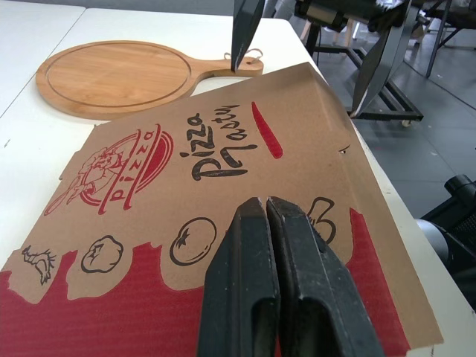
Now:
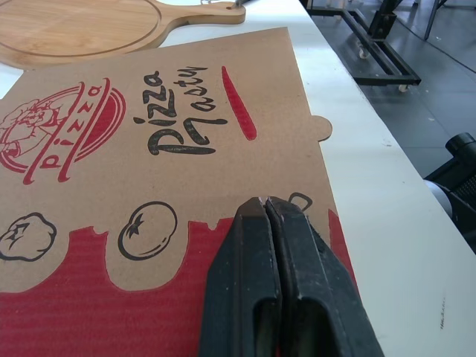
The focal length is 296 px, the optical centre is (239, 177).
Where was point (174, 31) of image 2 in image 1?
[202, 83]
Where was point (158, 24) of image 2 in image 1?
[189, 78]
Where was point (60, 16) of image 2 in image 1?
[106, 69]
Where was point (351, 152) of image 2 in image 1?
hidden
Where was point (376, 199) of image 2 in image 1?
hidden
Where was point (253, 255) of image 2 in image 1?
on the gripper
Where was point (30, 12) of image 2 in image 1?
[82, 65]
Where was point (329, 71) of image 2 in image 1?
hidden
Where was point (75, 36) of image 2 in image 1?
[119, 87]
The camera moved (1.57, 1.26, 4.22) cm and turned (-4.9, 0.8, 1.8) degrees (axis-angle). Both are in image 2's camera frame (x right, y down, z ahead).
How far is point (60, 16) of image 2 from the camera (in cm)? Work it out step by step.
Same point in image 1: (106, 69)
Lens distortion: small
Without the rotation = (106, 69) rotated by (4.9, -0.8, -1.8) degrees = (92, 43)
Shift in x = 92 - 60 = 32 px
Pixels from centre = 92 - 239 = -147 px
Depth = (focal length · move right - pixels from centre · move ahead) / shift = (296 · 1.57 - (-147) · 4.22) / 32 = (464.72 - (-620.34)) / 32 = 1085.06 / 32 = 33.9 cm
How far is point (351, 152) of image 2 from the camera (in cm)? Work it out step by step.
Same point in image 1: hidden, so can't triangulate
Estimated depth ≈ 23.1 cm
